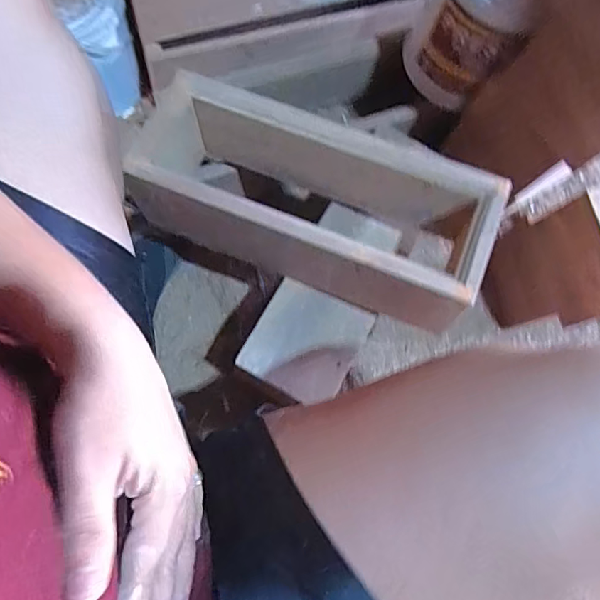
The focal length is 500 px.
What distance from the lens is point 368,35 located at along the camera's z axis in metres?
0.765

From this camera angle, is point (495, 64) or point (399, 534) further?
point (495, 64)

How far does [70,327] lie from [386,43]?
0.701 m

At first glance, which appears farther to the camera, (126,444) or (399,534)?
(399,534)

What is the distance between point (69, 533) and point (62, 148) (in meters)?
0.345

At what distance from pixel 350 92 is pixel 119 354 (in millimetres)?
690

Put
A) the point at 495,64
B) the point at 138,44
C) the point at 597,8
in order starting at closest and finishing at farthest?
the point at 597,8
the point at 495,64
the point at 138,44

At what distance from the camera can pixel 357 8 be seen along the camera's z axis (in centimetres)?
77.8

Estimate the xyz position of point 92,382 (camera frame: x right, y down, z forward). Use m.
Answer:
(-0.108, 0.043, 0.263)

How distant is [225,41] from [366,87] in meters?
0.240

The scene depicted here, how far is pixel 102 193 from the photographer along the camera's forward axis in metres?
0.478

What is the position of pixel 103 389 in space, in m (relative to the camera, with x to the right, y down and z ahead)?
(-0.103, 0.047, 0.264)

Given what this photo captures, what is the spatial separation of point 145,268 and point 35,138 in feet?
1.159

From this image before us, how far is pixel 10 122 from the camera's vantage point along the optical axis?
0.424 meters

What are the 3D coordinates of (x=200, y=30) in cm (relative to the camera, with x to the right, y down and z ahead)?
(-14.9, -40.2, 74.9)

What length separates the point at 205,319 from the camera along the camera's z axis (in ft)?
2.564

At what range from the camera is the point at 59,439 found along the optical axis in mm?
247

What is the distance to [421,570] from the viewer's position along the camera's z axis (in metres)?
0.287

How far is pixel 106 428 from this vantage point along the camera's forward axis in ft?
0.842

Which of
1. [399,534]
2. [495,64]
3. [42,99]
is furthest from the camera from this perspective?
[495,64]

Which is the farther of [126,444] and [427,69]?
[427,69]

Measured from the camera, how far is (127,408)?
26.8 cm
